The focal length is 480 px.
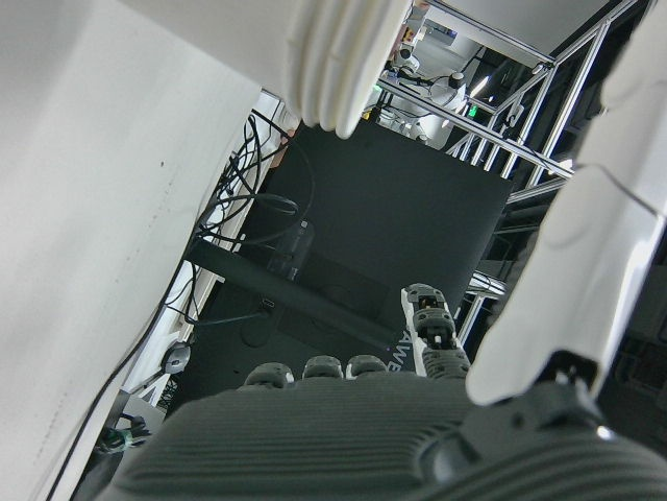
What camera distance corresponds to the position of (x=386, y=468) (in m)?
0.076

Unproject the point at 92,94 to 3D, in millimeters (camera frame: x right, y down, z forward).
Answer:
(-117, -77, 232)

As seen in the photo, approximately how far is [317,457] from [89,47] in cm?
21.4

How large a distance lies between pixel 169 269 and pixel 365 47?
405mm

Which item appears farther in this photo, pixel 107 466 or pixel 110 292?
pixel 107 466

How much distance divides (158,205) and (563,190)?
344mm

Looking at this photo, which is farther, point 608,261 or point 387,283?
point 387,283

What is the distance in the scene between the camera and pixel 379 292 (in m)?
0.665

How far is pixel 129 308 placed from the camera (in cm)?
41.7

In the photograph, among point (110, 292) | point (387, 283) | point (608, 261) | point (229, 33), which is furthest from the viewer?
point (387, 283)

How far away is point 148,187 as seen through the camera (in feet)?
1.124

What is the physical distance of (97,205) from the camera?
0.284 meters

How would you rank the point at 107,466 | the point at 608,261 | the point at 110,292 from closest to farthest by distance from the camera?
1. the point at 608,261
2. the point at 110,292
3. the point at 107,466

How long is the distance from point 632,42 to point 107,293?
1.171 ft

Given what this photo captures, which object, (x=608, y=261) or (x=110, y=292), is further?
(x=110, y=292)

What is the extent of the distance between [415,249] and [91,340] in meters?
0.428

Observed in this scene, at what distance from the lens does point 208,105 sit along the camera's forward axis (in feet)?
1.256

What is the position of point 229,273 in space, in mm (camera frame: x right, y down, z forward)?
(-127, 24, 583)

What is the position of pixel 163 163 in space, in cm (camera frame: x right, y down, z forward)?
(-12.4, -6.5, 34.8)

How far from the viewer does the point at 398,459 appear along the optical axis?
0.253 ft

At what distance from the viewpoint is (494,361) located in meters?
0.084

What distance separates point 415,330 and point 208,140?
29.5 cm

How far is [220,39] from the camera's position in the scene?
0.141 meters
